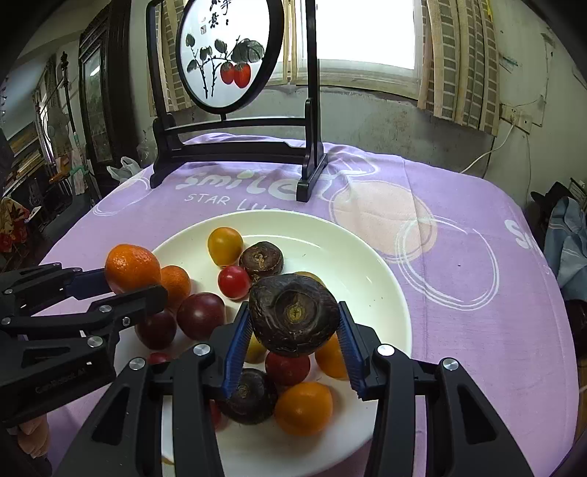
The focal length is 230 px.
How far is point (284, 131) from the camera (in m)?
0.96
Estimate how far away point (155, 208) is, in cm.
33.1
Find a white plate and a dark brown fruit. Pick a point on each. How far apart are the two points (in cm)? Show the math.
White plate: at (312, 244), depth ≈ 24.1 cm
Dark brown fruit: at (294, 313), depth ≈ 10.5 cm
Difference across the image ≈ 4.1 cm
Depth difference = 24.1 - 10.5 = 13.6 cm
Straight-line distance = √(difference across the image² + depth difference²) = √(4.1² + 13.6²) = 14.2 cm
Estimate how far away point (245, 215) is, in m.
0.26
